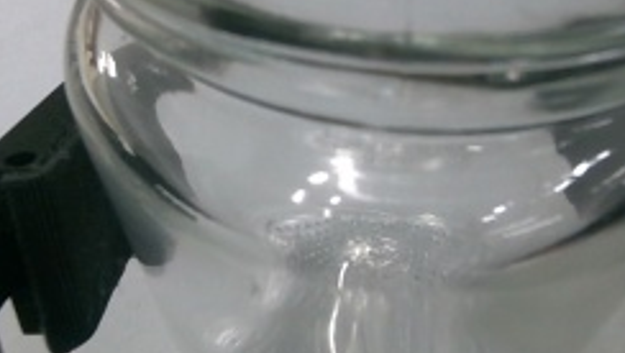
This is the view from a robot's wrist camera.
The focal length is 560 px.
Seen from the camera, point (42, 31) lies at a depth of 23 centimetres.
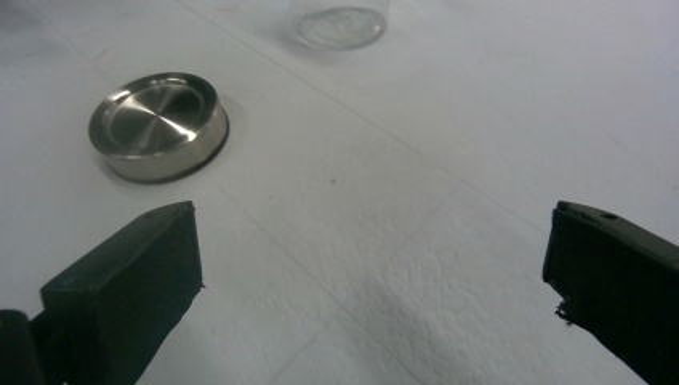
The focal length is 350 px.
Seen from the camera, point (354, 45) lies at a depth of 26 centimetres.
